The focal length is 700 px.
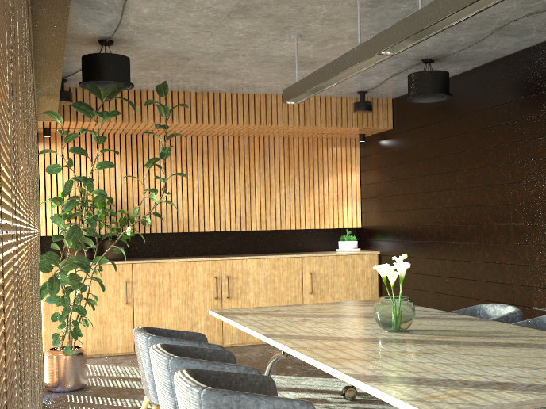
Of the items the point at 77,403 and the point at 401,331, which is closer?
the point at 401,331

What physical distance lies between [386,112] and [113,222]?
4.18 metres

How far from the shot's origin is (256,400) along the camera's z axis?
3352mm

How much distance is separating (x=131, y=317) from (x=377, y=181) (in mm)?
4161

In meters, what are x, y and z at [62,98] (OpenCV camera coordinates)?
(-2.46, -1.24, 8.29)

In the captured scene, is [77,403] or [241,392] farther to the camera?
[77,403]

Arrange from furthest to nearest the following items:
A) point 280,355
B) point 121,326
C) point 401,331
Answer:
point 121,326
point 280,355
point 401,331

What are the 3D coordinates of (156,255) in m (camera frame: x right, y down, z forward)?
(-1.73, 0.76, 10.42)

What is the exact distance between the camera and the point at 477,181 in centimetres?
824

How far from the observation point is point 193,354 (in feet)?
15.6

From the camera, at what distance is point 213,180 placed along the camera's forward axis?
10.6 meters

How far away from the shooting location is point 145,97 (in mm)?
9127

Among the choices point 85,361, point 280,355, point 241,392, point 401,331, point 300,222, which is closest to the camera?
point 241,392

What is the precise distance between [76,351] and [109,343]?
204cm

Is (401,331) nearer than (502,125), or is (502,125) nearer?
(401,331)

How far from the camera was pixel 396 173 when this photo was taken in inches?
399

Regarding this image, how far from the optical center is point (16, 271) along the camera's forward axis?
1508 millimetres

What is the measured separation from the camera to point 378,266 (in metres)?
5.01

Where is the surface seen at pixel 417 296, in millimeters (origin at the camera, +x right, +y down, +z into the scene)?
(1973, 1267, 9593)

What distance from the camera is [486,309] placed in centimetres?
643

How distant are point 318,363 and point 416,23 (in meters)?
2.19

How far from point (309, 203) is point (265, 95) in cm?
207

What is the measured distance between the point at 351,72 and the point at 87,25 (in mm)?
2406
